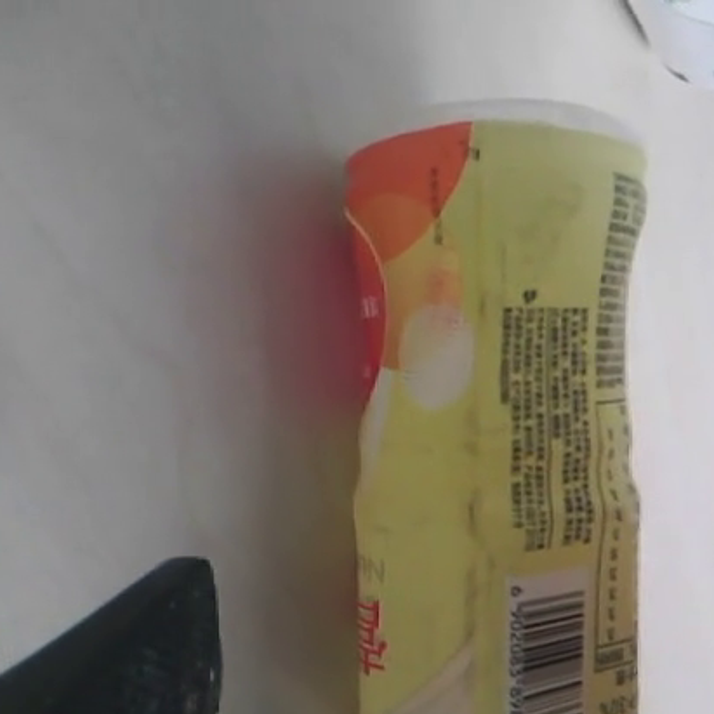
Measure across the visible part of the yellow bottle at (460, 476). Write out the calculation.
Actual size ≈ 5.6 cm
Endpoints: (358, 476), (631, 476)
Size in pixels = 631 − 358 = 273 px
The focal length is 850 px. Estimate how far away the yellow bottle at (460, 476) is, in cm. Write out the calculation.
Distance = focal length × actual size / size in pixels = 850 × 5.6 / 273 = 17.4 cm
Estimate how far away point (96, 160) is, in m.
0.153
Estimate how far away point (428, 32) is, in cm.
22.3
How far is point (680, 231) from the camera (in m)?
0.339
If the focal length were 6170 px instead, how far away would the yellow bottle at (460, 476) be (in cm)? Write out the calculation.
Distance = focal length × actual size / size in pixels = 6170 × 5.6 / 273 = 126.6 cm
